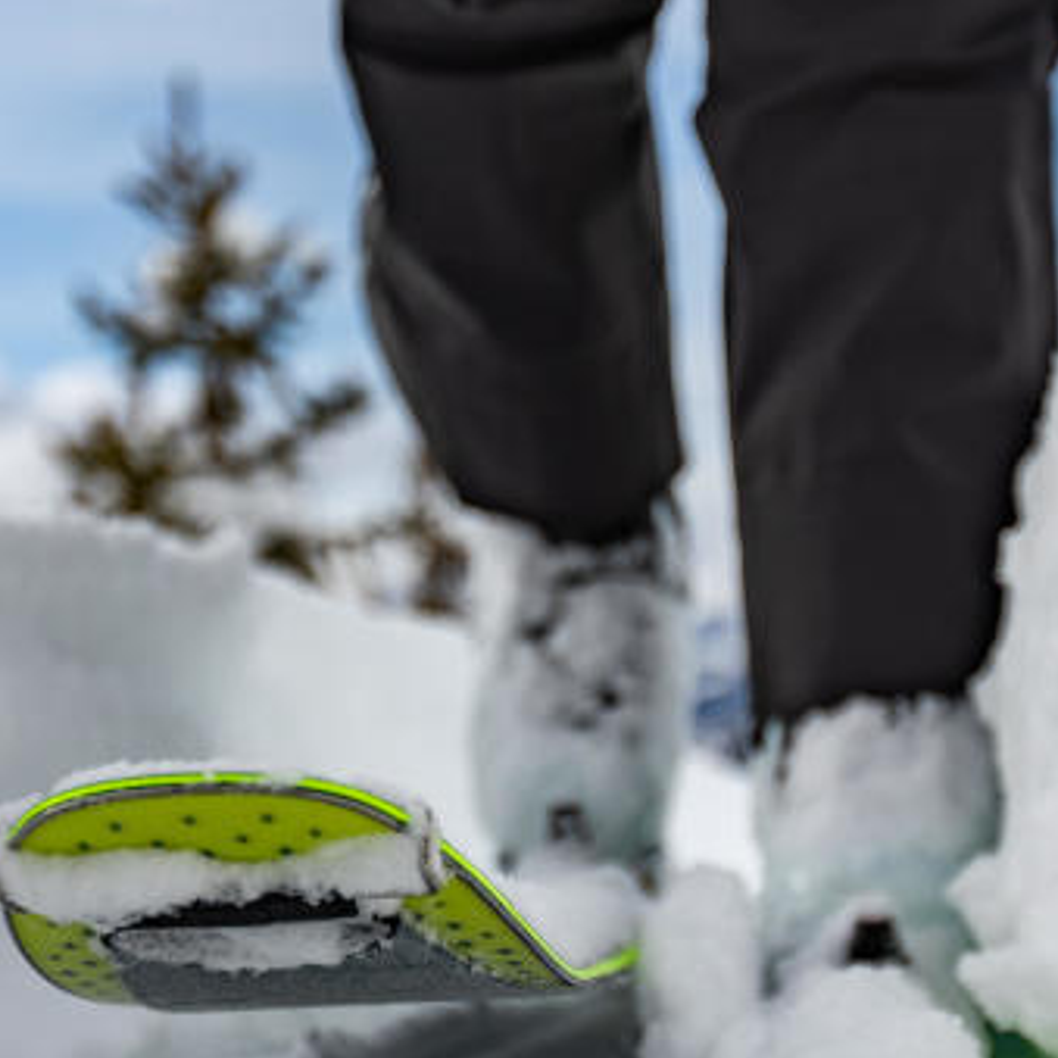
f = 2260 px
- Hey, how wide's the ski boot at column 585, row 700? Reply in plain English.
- The real width of the ski boot at column 585, row 700 is roughly 10.0 centimeters.
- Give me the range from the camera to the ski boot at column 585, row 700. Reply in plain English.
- Measured from the camera, the ski boot at column 585, row 700 is 107.8 centimeters away.
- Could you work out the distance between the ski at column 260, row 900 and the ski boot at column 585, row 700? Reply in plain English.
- The estimated distance from the ski boot at column 585, row 700 to the ski at column 260, row 900 is 41.0 centimeters.
